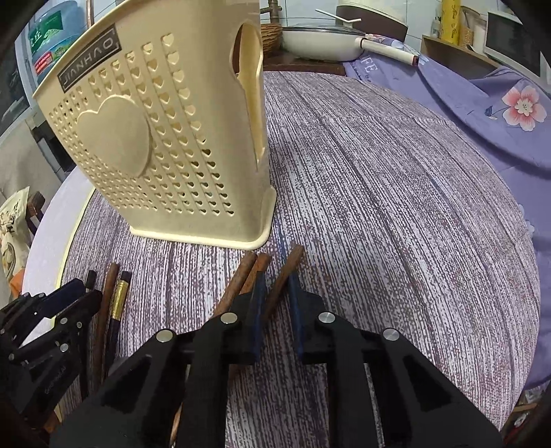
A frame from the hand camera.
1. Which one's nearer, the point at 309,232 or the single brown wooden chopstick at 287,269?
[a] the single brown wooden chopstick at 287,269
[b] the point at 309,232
a
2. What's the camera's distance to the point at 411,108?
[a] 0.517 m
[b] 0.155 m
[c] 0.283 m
c
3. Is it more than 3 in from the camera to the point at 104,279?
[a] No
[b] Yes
b
